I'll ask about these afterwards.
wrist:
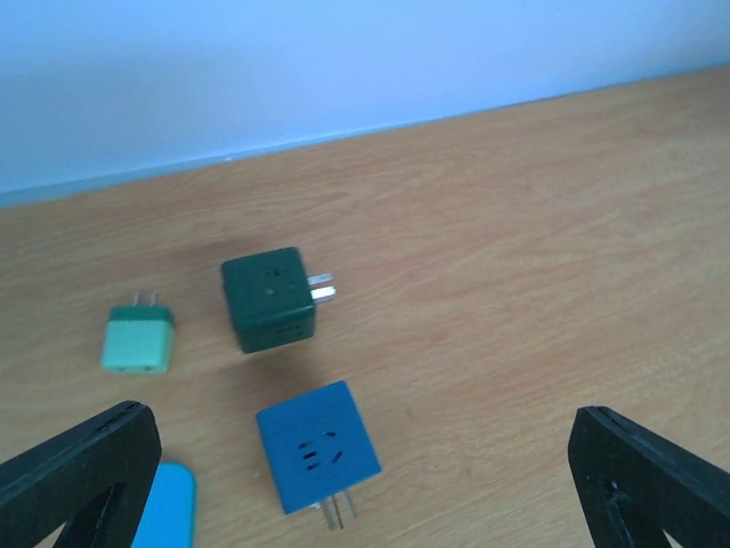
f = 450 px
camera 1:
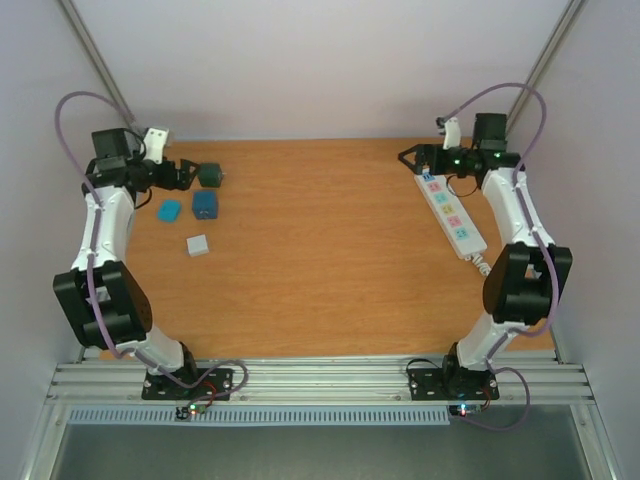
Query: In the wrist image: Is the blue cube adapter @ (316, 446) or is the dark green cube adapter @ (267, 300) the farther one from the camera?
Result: Farther: the dark green cube adapter
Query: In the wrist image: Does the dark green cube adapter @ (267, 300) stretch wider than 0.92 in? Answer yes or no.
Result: yes
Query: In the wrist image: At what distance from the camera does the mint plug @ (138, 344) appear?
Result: Roughly 12.2 in.
